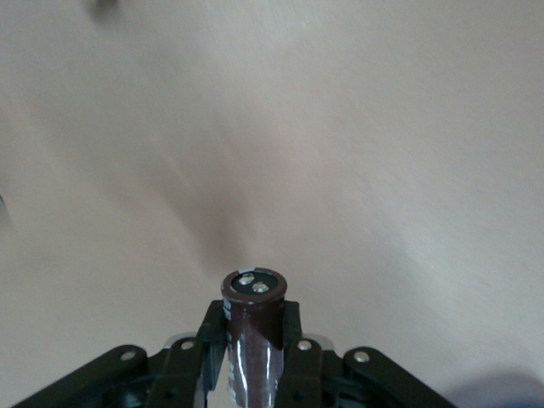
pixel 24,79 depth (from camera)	20.1 centimeters
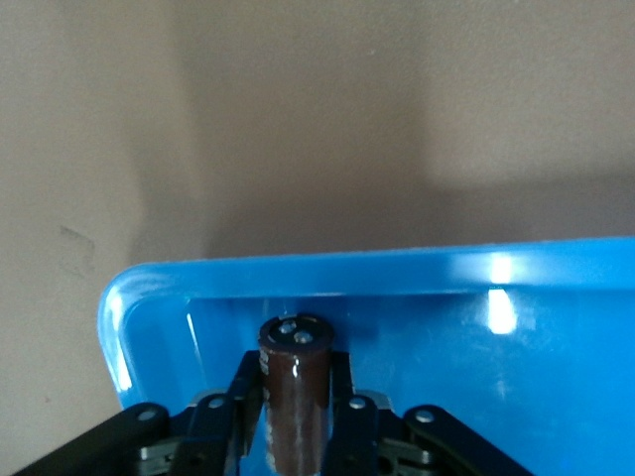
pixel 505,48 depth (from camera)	11.6 centimeters
